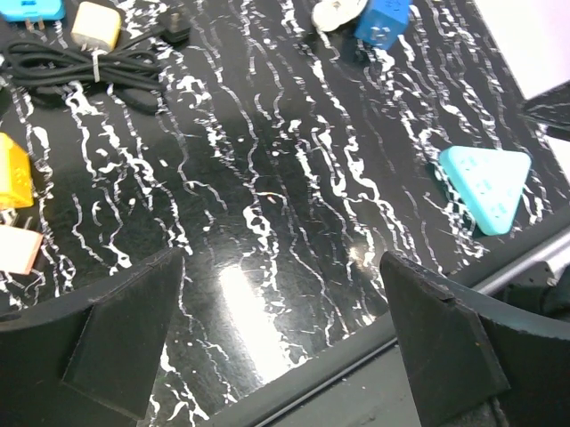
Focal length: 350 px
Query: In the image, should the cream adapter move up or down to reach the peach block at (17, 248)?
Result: down
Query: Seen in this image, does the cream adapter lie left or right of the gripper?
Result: left
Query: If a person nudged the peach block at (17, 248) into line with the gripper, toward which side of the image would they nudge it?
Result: right
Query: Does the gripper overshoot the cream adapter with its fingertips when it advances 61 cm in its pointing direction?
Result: Yes
